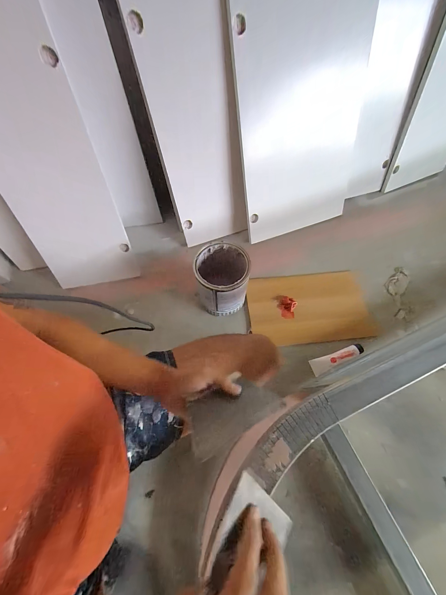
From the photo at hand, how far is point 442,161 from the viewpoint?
111.6 centimetres

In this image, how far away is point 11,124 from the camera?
0.626 metres

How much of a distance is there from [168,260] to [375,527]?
3.151ft

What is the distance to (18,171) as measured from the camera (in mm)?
720

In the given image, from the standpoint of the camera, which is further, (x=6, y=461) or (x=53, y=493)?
(x=53, y=493)

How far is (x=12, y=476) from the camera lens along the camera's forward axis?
0.222 m

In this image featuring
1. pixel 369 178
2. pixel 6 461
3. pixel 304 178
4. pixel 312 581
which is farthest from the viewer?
pixel 369 178

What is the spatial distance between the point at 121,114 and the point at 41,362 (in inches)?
31.91

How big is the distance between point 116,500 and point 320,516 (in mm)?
524

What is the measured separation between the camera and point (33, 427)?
243 millimetres

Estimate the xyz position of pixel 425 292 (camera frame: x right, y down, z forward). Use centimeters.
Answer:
(75.5, -1.7, 83.7)

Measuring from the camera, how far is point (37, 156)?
68.2 cm

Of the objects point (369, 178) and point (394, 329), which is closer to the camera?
point (394, 329)

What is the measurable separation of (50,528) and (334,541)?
63.4 cm

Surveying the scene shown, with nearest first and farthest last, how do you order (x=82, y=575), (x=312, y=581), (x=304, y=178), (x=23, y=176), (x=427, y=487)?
1. (x=82, y=575)
2. (x=312, y=581)
3. (x=427, y=487)
4. (x=23, y=176)
5. (x=304, y=178)

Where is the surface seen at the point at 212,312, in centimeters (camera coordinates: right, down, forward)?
(-3.7, 5.1, 76.6)

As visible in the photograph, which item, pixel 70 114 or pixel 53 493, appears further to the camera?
pixel 70 114

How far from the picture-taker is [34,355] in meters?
0.243

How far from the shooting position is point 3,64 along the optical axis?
539 millimetres

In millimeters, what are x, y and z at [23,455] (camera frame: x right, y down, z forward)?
(-207, 164, 232)

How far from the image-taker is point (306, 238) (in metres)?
0.911

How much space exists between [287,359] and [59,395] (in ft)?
2.051

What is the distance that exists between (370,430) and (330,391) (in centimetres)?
44.3
